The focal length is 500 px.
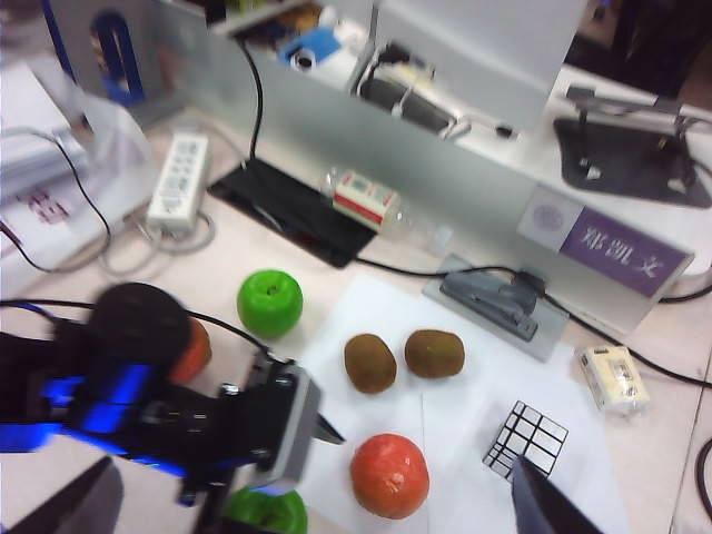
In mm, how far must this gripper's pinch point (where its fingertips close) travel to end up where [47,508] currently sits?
44

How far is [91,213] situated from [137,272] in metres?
0.105

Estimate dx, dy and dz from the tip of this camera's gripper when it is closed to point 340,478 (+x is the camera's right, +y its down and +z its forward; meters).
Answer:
(-0.014, 0.186, 0.435)

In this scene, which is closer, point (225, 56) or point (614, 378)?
point (614, 378)

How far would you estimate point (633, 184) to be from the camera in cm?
80.6

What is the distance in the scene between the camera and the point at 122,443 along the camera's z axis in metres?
0.323

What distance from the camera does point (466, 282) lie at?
67.4 cm

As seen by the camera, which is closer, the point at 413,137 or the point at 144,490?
the point at 144,490

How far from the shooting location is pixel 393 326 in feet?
2.170

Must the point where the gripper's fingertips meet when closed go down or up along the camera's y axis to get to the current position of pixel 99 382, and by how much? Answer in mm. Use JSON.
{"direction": "down", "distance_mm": 28}

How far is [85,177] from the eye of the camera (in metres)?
0.733

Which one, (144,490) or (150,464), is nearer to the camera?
(150,464)

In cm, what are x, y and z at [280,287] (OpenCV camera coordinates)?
(-9.6, 2.6, 59.6)

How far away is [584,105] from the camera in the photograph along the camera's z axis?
846 millimetres

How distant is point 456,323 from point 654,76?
1.468m

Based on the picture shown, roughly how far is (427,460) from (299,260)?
319 millimetres

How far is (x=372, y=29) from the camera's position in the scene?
0.830 meters

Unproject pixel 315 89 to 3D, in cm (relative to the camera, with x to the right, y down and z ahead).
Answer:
(-6.8, -25.4, 73.3)

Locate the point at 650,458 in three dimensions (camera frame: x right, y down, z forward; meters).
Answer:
(0.327, 0.220, 0.577)

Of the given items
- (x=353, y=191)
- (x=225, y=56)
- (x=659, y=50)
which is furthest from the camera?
(x=659, y=50)

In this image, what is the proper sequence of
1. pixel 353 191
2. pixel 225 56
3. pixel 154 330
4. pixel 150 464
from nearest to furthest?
pixel 154 330
pixel 150 464
pixel 353 191
pixel 225 56

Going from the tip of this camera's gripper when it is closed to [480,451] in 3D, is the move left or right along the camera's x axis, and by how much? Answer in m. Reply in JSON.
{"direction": "right", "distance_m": 0.139}

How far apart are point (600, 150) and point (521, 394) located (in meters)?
0.469

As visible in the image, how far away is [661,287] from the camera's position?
603mm

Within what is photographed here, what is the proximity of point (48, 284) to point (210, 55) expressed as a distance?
430 mm

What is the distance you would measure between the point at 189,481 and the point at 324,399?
259 mm

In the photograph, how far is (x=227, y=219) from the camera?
0.759m
